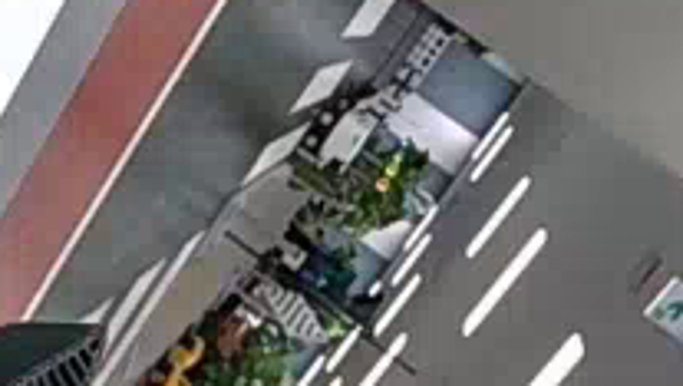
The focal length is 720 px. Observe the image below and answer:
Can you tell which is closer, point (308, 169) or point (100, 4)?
point (100, 4)

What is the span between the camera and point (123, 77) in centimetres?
302.0

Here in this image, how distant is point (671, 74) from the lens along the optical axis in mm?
2134

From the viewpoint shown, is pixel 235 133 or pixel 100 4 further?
pixel 235 133

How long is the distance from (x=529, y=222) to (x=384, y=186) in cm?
260.3

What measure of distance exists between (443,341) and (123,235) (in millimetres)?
3930

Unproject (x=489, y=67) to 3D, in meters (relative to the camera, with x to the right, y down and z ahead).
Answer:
(3.134, -2.660, 14.836)

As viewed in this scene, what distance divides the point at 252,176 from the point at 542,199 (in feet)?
10.336

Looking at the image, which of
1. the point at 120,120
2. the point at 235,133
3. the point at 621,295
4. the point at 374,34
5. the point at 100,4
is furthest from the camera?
the point at 374,34

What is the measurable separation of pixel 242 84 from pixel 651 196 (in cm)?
290.8

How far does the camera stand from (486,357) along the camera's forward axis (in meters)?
5.993

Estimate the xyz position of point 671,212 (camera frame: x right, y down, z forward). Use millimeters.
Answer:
(2069, 122, 4426)

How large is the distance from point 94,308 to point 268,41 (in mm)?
2281

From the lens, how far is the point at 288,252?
44.633 feet

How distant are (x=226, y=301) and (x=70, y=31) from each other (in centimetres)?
1042.1

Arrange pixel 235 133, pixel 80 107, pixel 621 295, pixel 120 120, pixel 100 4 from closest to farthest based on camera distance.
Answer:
pixel 100 4
pixel 80 107
pixel 120 120
pixel 621 295
pixel 235 133

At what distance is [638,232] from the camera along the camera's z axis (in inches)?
185.21

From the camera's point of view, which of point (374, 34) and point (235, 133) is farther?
point (374, 34)

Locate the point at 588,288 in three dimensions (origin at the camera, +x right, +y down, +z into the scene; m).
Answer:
(1.696, 0.651, 4.901)

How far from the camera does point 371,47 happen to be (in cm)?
955.2

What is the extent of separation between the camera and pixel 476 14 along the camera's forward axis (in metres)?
2.206

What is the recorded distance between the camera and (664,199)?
4661 mm

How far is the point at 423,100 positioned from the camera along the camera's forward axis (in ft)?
49.724
